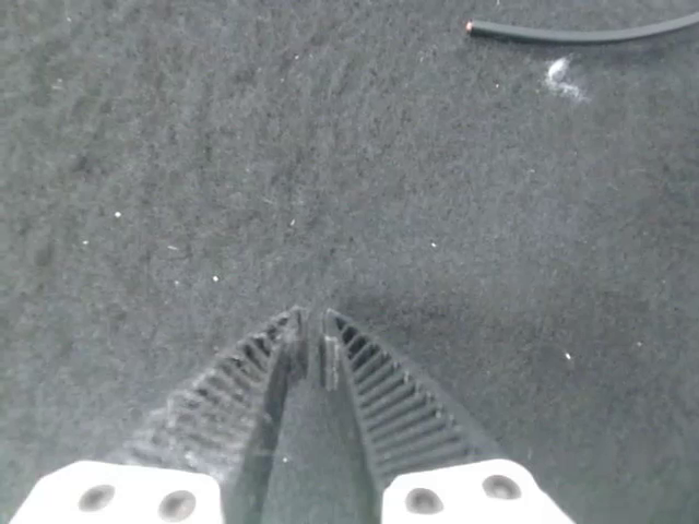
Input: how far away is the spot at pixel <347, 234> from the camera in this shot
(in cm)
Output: 13.9 cm.
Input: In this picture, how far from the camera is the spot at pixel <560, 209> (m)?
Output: 0.138 m.
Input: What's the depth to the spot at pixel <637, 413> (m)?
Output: 0.134 m.
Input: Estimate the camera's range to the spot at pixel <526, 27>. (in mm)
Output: 140 mm.
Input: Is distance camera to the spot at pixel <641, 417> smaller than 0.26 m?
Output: Yes.
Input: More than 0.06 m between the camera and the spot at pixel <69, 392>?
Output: Yes.
